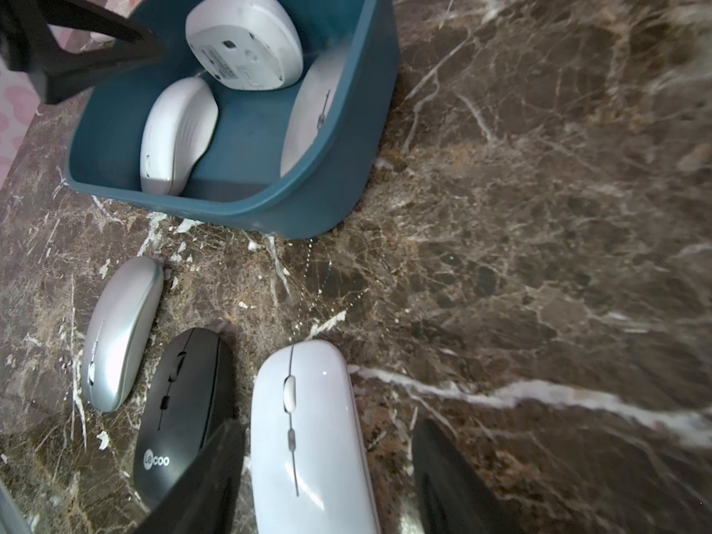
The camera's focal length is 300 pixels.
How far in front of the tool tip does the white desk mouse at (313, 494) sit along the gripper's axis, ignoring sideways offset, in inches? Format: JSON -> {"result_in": 0.4}
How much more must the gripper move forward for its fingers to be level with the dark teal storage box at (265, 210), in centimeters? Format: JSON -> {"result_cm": 6.2}
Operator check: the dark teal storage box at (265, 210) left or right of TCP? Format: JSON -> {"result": "left"}
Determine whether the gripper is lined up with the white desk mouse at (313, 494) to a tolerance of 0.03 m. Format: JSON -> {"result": false}
